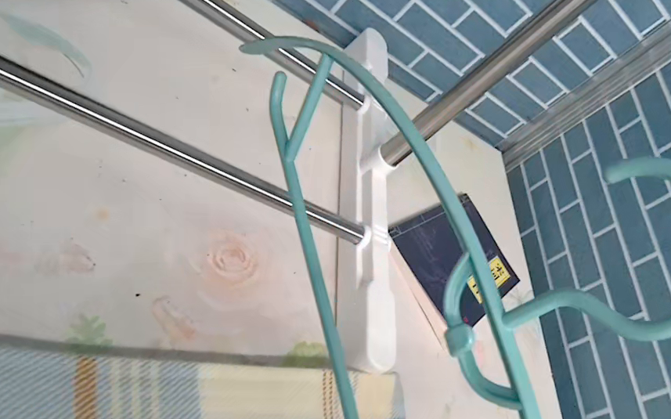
Prompt: Please tell me the depth of the spot at (253, 143) as seen from the camera. Give it in cm. Just the number.
Response: 49.8

Prompt: Please tell me the depth of the spot at (128, 12) as seen from the camera. Give it in cm. Just the number.
Response: 48.1

Prompt: Please tell me the depth of the spot at (33, 217) as seen from the camera. Give it in cm. Just the number.
Response: 36.8

Prompt: Please tell me the depth of the spot at (164, 5) as seen from the camera. Give it in cm. Just the number.
Response: 50.6

